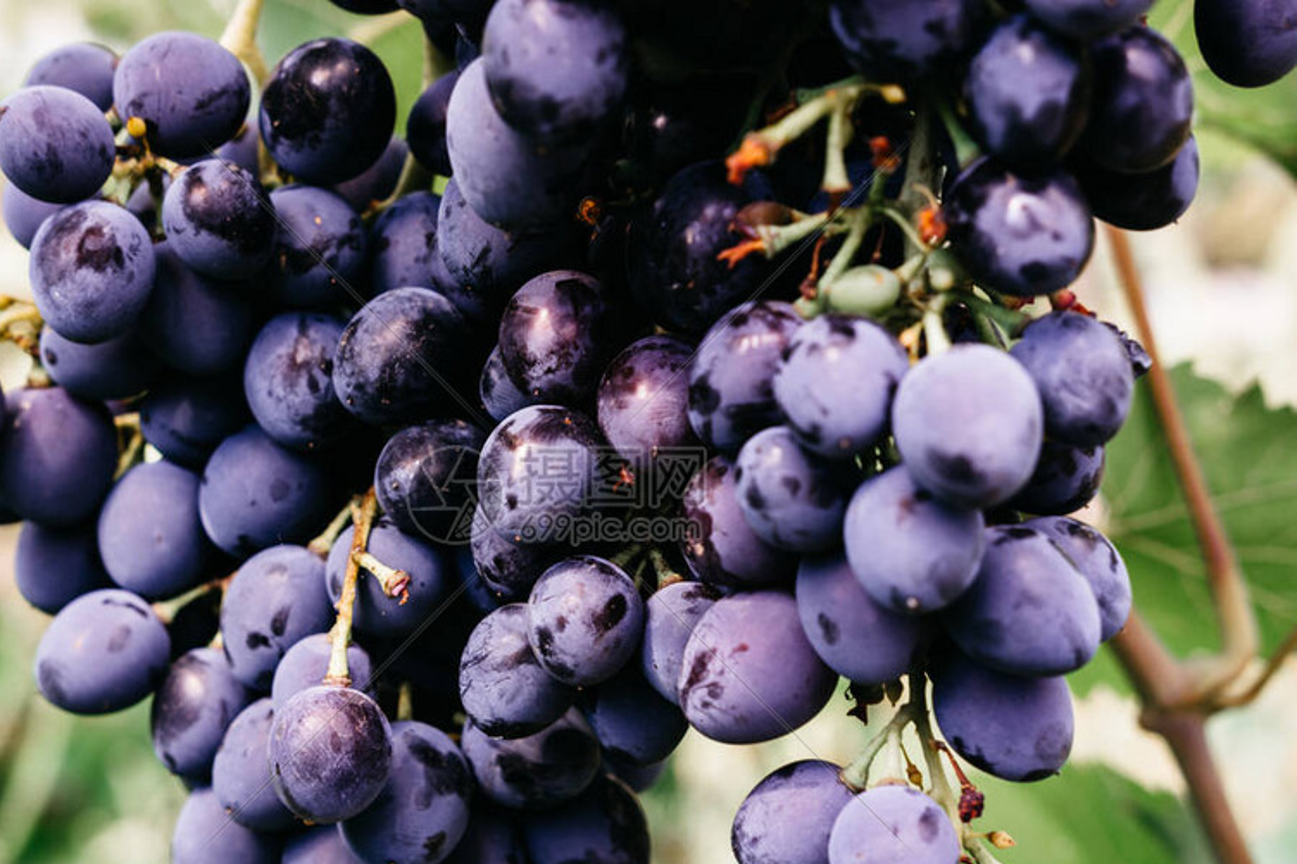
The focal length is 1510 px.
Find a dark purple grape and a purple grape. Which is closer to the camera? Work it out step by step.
Dark purple grape: at (690, 250), depth ≈ 18.5 cm
Purple grape: at (968, 425), depth ≈ 15.8 cm
Comparison: 15.8 < 18.5
Closer: purple grape
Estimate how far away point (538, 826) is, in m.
0.244
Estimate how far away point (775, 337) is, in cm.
17.8
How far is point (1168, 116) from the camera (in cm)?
16.8
